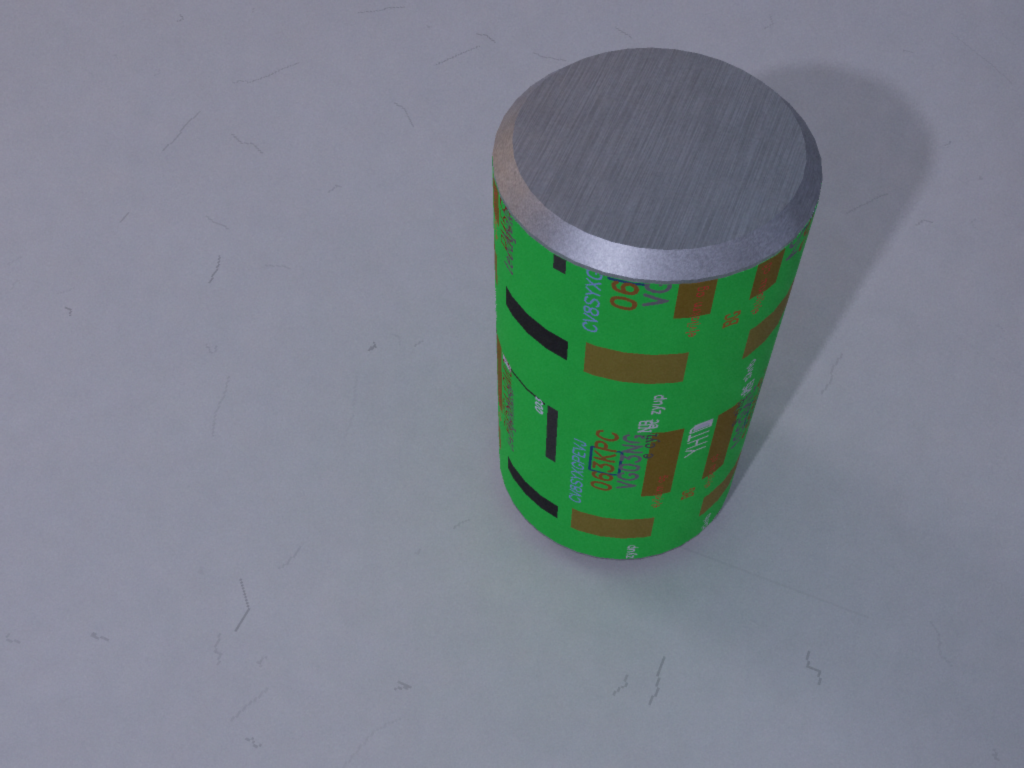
The real-world distance between point 564,479 and the can at 640,289 is approximately 7.7 centimeters.
The direct distance between point 530,306 and point 500,485 works out to 9.8 centimeters.
In the real scene, point 8,347 and point 463,33 are separated by 20.5 centimeters, point to point.
Checking the can at 640,289 against point 8,347, the farther from the camera turns out to be point 8,347.
